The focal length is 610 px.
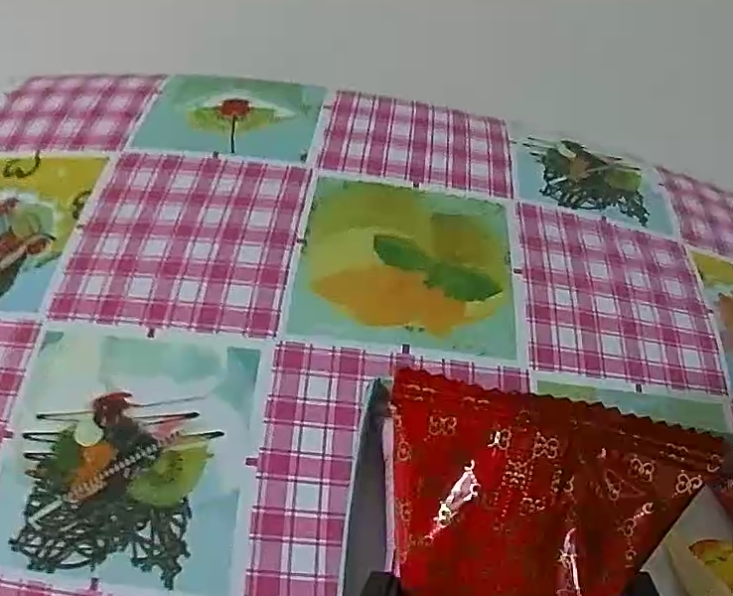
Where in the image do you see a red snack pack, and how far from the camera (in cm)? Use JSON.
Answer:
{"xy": [527, 546], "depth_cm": 9.2}

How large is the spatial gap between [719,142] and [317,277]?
1.105ft

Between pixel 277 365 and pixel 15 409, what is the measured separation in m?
0.13

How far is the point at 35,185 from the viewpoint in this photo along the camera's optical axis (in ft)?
1.09

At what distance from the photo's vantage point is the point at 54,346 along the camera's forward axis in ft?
0.88

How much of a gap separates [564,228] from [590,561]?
0.29m

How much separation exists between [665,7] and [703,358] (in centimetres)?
24.6

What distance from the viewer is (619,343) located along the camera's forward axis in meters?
0.31

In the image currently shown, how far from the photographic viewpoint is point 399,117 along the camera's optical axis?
402mm

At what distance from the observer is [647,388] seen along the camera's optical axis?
291 millimetres

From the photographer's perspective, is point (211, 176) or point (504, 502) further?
point (211, 176)

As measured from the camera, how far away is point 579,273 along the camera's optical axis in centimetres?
33.3

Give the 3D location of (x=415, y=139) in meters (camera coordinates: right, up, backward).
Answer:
(0.028, 0.103, -0.389)

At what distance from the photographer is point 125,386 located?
26.0 cm

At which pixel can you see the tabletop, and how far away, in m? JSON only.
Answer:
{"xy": [130, 268], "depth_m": 0.300}

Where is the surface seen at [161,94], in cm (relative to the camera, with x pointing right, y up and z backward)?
(-14.4, 14.3, -38.9)

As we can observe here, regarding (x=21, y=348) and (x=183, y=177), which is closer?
(x=21, y=348)

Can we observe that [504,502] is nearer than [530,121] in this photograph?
Yes

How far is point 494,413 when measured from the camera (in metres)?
0.10
